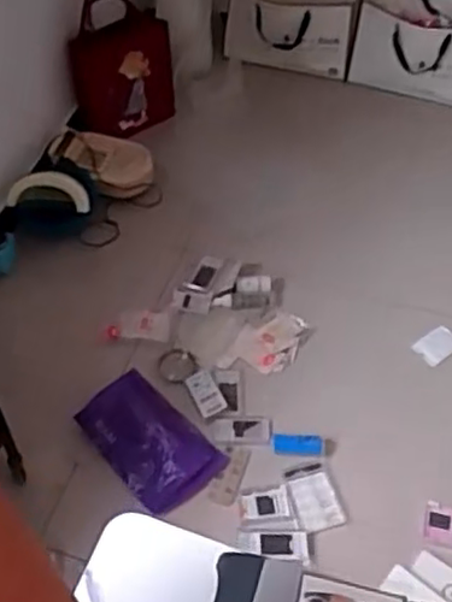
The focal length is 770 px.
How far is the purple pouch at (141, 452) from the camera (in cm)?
154.5
